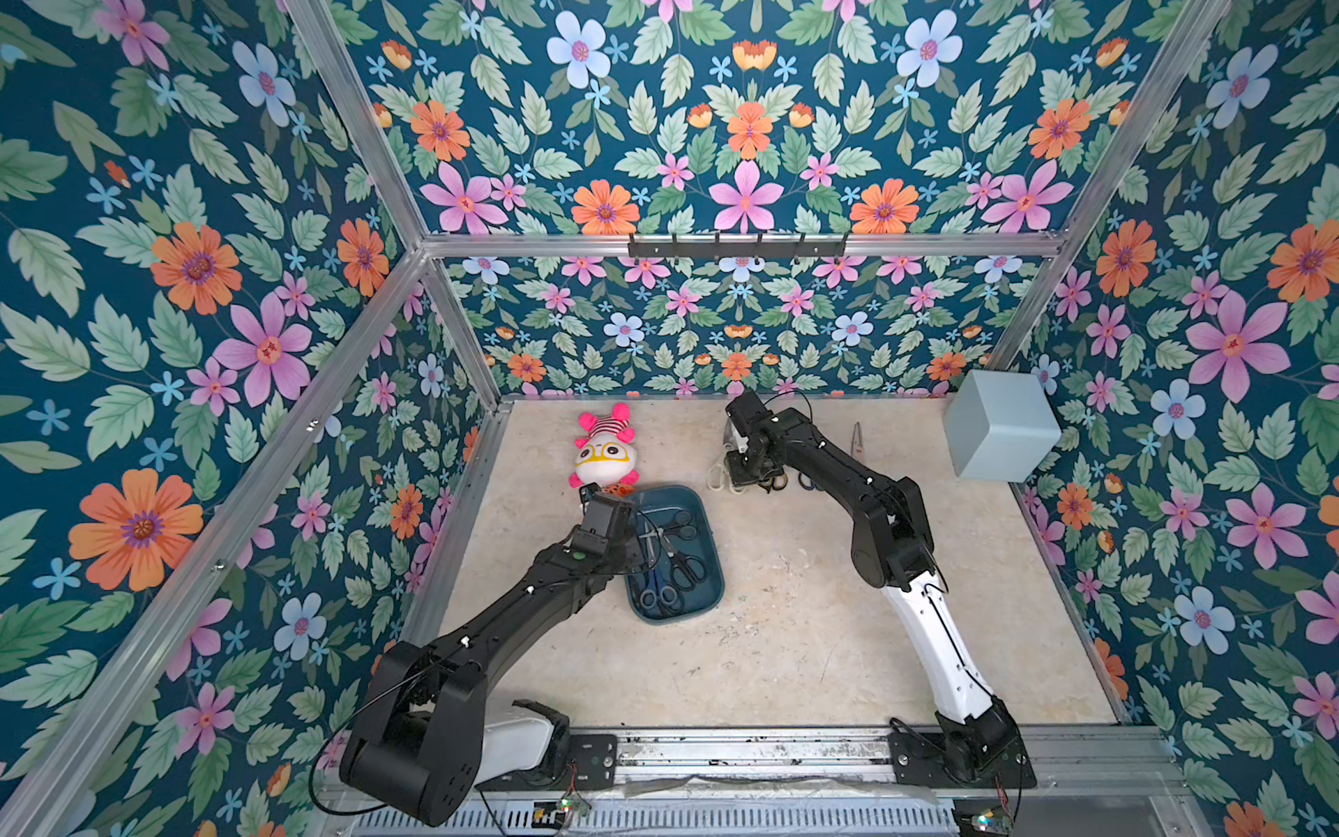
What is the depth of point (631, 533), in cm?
80.7
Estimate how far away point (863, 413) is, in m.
1.221
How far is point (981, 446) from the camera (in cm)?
98.9
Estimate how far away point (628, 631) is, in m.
0.878
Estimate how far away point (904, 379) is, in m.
1.236
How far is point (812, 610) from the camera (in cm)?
90.7
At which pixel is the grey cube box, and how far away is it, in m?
(999, 425), 0.967 m
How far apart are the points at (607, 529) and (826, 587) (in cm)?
45.1
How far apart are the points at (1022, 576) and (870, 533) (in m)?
0.510
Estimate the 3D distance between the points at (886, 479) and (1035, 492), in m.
0.605
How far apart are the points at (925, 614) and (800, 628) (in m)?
0.277
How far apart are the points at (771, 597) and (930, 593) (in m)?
0.319
